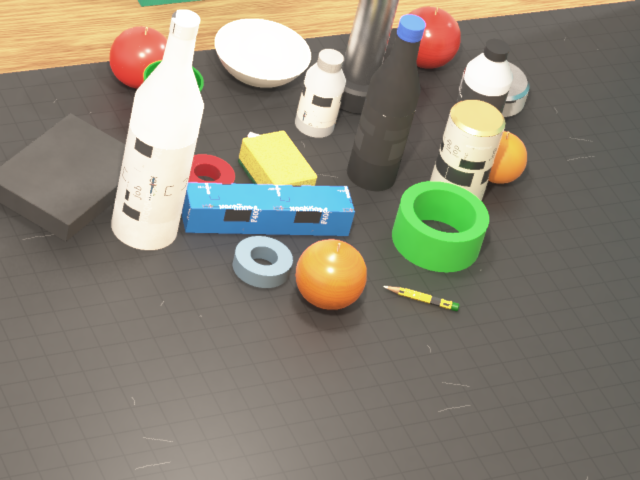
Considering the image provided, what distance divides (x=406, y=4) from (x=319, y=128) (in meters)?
1.361

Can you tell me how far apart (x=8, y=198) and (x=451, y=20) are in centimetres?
65.5

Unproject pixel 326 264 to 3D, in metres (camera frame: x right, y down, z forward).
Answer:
(0.007, 0.027, 2.778)

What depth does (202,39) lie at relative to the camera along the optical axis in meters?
4.177

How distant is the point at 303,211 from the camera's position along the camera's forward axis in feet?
9.464

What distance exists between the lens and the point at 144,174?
276.9 cm

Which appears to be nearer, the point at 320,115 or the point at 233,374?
the point at 233,374

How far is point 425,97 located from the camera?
315.2 centimetres

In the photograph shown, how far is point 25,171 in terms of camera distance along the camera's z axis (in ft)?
9.380

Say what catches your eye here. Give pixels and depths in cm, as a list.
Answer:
- can (469, 146): 293.2 cm
- box (63, 177): 286.4 cm

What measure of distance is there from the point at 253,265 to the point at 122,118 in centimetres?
29.7

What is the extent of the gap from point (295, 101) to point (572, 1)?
1480 mm

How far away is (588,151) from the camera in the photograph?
3135 millimetres

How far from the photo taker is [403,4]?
4.364 metres

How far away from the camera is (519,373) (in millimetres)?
2808

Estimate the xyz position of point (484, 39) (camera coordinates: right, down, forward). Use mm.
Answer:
(214, -261, 3269)

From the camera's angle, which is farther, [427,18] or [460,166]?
[427,18]

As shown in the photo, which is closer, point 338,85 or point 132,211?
point 132,211
